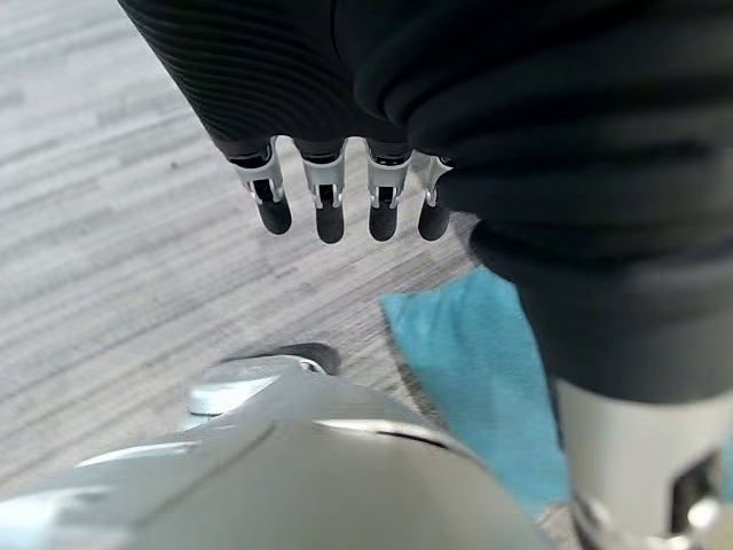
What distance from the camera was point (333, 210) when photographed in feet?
0.59

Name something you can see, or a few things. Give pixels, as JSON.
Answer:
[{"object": "blue cushion", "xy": [486, 368]}]

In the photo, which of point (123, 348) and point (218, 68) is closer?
point (218, 68)

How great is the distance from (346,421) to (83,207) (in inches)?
24.56

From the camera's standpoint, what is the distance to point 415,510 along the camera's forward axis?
0.322ft

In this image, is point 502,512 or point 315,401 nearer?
point 502,512

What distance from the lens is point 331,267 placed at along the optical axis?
57.0 centimetres

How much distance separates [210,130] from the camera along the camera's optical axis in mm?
101

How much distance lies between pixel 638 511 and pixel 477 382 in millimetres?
402

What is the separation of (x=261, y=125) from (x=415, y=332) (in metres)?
0.45

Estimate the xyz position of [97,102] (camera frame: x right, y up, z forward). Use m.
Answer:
(-0.466, 0.325, 0.603)

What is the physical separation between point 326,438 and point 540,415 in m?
0.35

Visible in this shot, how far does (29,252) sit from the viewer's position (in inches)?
20.87

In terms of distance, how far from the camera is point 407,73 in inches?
2.28

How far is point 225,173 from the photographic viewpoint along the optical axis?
593mm

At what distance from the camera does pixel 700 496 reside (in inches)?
2.47

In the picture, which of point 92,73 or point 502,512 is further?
point 92,73

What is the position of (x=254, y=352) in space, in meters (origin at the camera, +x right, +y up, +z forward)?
(-0.175, -0.083, 0.525)
